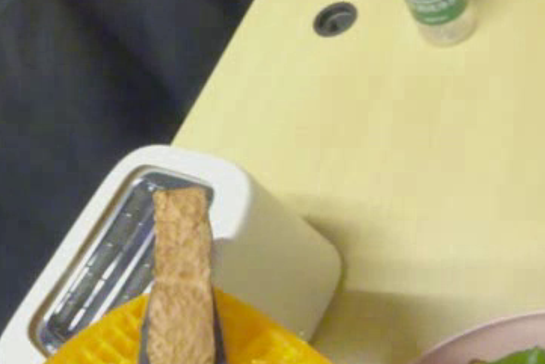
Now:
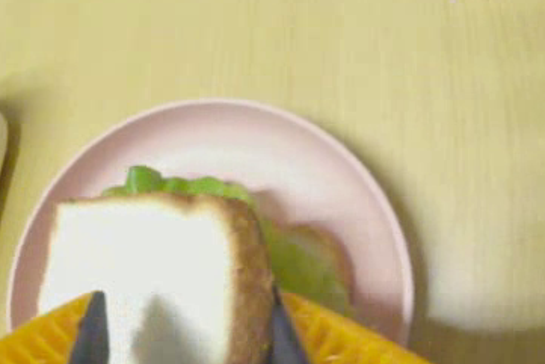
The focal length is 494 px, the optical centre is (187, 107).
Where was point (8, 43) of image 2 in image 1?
[320, 155]
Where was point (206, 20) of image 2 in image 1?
out of view
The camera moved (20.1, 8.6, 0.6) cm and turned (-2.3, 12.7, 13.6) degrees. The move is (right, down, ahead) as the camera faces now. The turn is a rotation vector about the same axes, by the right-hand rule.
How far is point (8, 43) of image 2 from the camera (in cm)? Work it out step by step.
In image 1: (320, 155)
Lens distortion: too large to triangulate
Estimated depth ~ 44.7 cm
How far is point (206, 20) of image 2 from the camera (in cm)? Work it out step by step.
In image 1: out of view, so can't triangulate
Estimated depth ~ 30.1 cm
